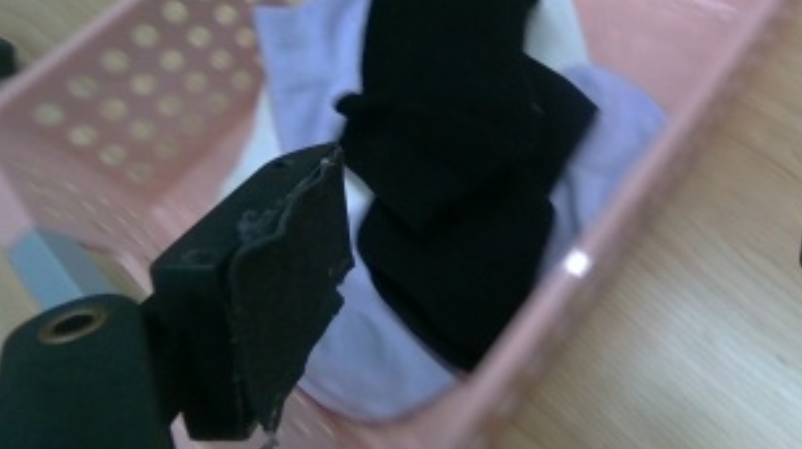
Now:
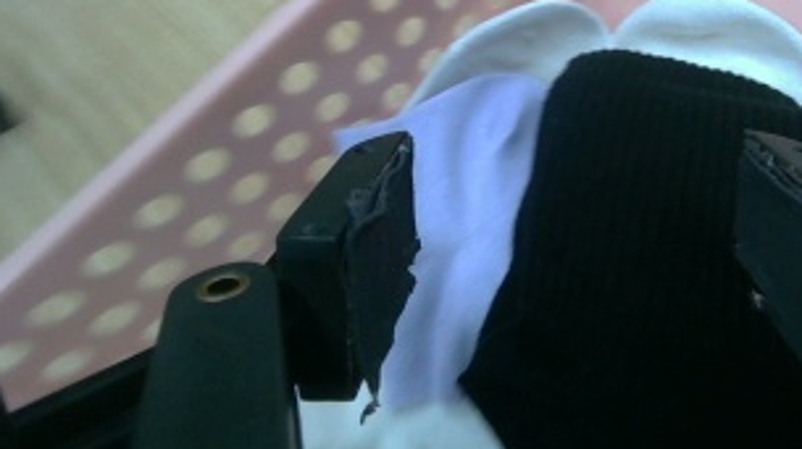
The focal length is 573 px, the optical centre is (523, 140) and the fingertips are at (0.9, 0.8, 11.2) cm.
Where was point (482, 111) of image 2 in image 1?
[350, 9]
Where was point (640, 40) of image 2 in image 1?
out of view
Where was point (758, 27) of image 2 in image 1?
out of view
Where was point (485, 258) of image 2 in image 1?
[349, 84]
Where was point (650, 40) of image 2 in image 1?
out of view
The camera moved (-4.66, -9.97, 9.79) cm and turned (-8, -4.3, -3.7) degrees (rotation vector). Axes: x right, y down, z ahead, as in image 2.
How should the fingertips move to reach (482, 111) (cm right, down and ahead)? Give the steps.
Same point in image 1: (350, 9)
Lens distortion: small
Corrected for the turn = (350, 9) rotated by (8, 4.3, 3.7) degrees = (401, -85)
Parallax in y = -85 - 111 = -196 px
Pixels from centre = -85 - 140 = -225 px
Depth = (focal length × move down - pixels from centre × move ahead) / parallax = (573 × (-9.97) - (-225) × 9.79) / (-196) = (-5712.81 - (-2202.75)) / (-196) = -3510.06 / (-196) = 17.9 cm
Right of the camera = (x - centre x) × depth / focal length = (482 - 523) × 17.9 / 573 = -1.3 cm
Down from the camera = (y - centre y) × depth / focal length = (111 - 140) × 17.9 / 573 = -0.9 cm
From the fingertips = (right, down, depth) - fingertips = (-1.3, -0.9, 17.9) - (0.9, 0.8, 11.2) = (-2.2, -1.7, 6.7) cm
Would closing now pinch that exact spot? no
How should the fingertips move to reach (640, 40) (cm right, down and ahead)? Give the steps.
Same point in image 1: out of view, so can't triangulate
Depth by eye ≈ 19.1 cm
Right of the camera = (x - centre x) × depth / focal length = (640 - 523) × 19.1 / 573 = 3.9 cm
Down from the camera = (y - centre y) × depth / focal length = (40 - 140) × 19.1 / 573 = -3.3 cm
From the fingertips = (right, down, depth) - fingertips = (3.9, -3.3, 19.1) - (0.9, 0.8, 11.2) = (3.0, -4.1, 7.9) cm
Would closing now pinch that exact spot? no
